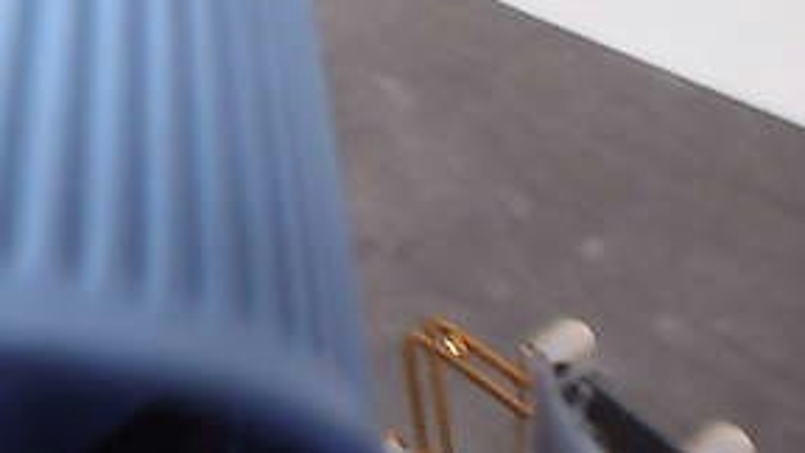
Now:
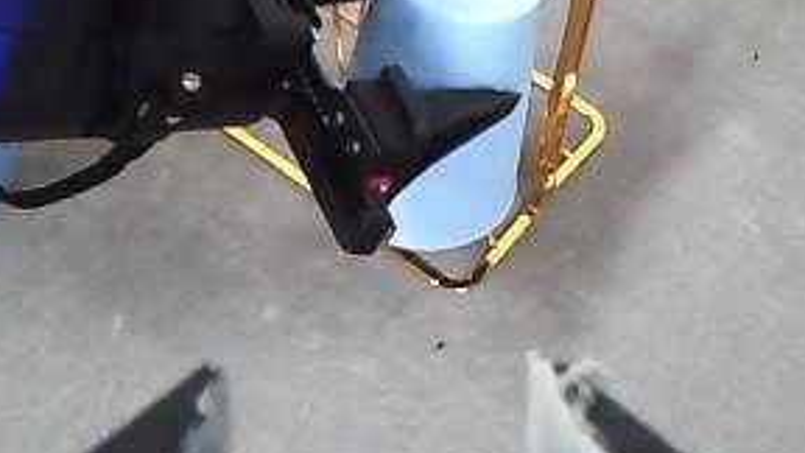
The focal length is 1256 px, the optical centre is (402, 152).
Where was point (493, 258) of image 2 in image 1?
out of view
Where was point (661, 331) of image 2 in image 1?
out of view
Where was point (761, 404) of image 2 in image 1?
out of view
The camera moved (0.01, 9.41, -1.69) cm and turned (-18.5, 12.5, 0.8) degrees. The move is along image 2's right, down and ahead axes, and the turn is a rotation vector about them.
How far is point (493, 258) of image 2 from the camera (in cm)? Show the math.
Match in image 1: out of view, so can't triangulate
Estimated depth ≈ 56.7 cm
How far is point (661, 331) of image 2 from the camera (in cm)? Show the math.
Match in image 1: out of view, so can't triangulate
Estimated depth ≈ 55.4 cm
